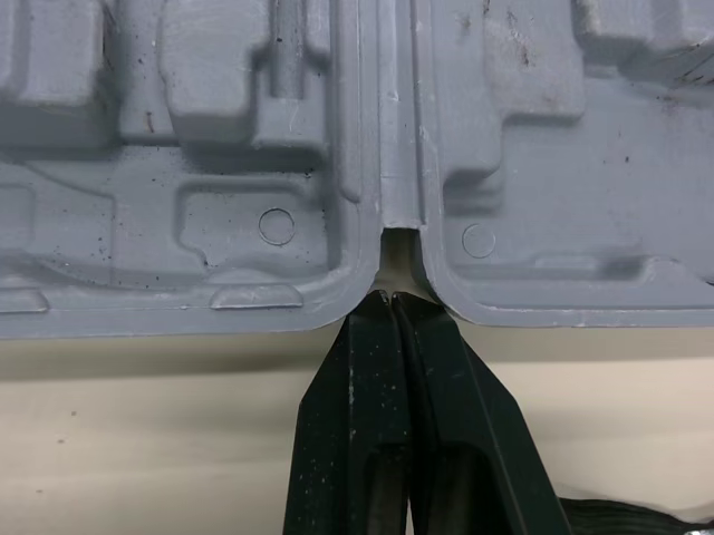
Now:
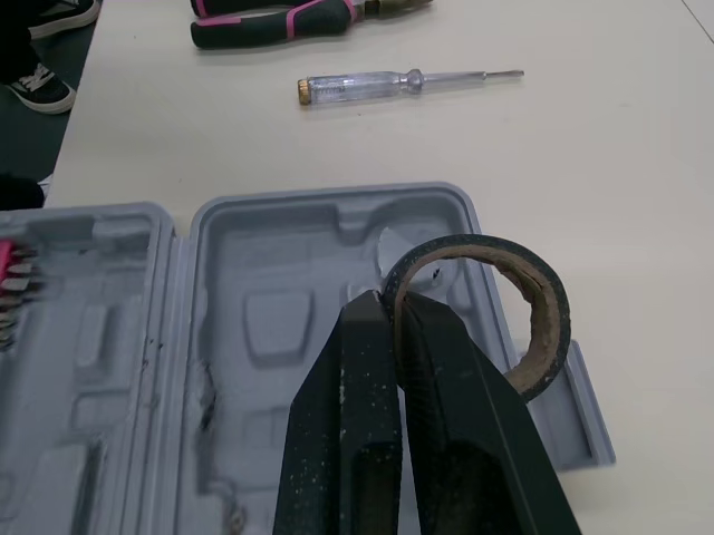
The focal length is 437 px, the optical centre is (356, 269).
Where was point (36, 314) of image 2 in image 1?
out of view
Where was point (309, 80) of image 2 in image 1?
out of view
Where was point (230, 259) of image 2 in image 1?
out of view
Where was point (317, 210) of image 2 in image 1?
out of view
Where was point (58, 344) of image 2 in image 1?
out of view
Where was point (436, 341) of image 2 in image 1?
on the gripper
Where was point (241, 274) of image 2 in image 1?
out of view
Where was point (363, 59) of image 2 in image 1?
out of view
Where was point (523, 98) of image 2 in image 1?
out of view
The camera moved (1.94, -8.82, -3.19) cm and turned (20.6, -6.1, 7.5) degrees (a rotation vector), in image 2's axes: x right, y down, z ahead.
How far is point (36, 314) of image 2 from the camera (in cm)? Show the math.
Same point in image 1: out of view, so can't triangulate
Depth by eye ≈ 17.6 cm
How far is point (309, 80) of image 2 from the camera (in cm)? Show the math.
Same point in image 1: out of view, so can't triangulate
Depth by eye ≈ 23.7 cm
